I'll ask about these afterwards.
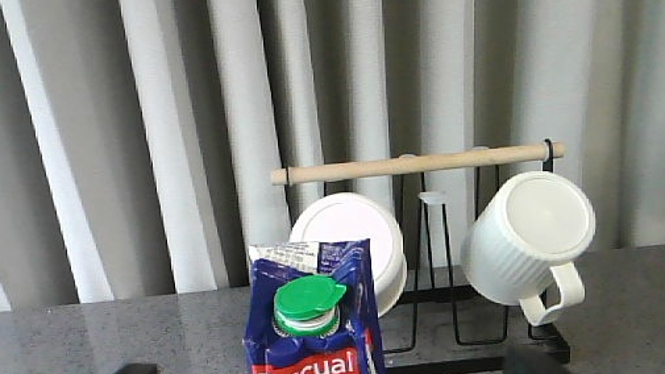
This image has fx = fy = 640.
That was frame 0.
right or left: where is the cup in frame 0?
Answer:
Right.
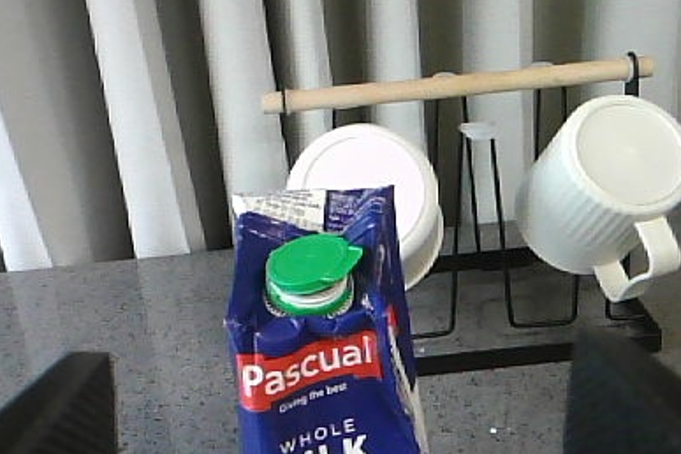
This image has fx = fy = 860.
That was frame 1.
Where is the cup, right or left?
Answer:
Right.
